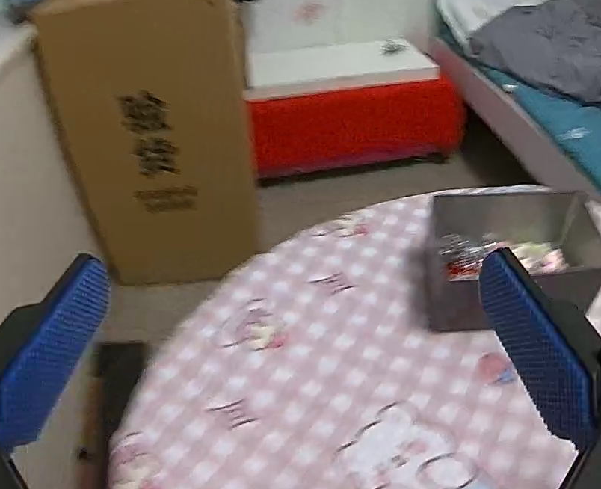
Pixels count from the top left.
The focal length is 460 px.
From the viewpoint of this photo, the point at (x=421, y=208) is 46 cm away.
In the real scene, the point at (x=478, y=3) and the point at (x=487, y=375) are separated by 161 cm, point to point.
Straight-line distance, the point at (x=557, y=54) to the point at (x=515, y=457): 134 cm.
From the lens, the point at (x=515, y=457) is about 27 cm away.
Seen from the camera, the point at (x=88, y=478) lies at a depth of 90 cm.
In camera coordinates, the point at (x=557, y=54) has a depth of 119 cm.
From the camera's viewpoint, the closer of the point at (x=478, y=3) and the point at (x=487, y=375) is the point at (x=487, y=375).
